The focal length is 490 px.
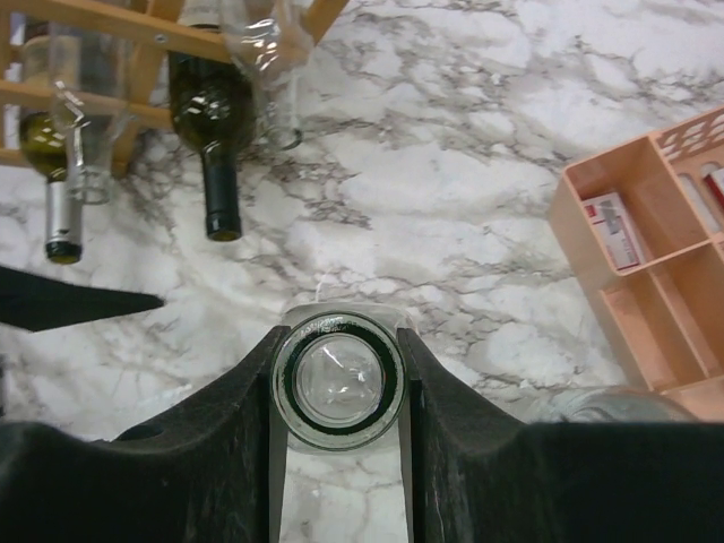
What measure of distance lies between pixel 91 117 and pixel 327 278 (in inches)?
8.90

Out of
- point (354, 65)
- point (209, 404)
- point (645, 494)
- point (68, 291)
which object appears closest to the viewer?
point (645, 494)

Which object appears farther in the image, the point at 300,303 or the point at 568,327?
the point at 300,303

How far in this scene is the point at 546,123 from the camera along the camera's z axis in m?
0.441

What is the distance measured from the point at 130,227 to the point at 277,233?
6.54 inches

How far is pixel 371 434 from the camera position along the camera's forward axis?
4.99 inches

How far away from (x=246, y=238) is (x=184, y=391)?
0.155 m

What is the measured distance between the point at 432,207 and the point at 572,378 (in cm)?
18.6

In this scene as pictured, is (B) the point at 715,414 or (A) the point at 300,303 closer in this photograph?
(B) the point at 715,414

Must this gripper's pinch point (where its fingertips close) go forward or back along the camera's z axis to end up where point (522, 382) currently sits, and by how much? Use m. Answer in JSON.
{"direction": "forward", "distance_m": 0.244}

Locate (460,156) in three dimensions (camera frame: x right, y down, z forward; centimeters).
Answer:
(9.1, -10.6, 45.1)

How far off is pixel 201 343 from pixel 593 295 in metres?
0.345

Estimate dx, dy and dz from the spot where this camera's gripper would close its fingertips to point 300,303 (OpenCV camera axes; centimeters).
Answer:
(-5.2, 1.0, 30.1)

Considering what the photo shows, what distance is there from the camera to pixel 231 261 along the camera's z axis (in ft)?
1.567

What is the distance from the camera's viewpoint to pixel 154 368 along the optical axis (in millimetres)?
468

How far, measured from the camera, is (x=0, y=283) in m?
0.217

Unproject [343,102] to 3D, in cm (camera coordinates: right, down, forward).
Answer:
(-1.9, -17.0, 49.3)

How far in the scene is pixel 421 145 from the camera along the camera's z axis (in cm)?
46.3

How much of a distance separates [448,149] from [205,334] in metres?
0.286

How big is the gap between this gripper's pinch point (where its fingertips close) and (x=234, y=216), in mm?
272

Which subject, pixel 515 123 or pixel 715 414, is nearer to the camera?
pixel 715 414

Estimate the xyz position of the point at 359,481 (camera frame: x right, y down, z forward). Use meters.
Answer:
(-0.002, 0.173, 0.402)

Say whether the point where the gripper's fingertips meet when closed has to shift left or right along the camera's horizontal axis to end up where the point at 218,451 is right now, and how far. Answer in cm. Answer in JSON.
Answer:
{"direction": "left", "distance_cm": 1.7}

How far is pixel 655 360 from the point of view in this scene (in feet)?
1.150

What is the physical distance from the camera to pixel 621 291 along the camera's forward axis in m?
0.361

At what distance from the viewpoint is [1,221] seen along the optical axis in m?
0.557

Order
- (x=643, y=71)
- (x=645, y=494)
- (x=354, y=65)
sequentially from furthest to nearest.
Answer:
1. (x=354, y=65)
2. (x=643, y=71)
3. (x=645, y=494)
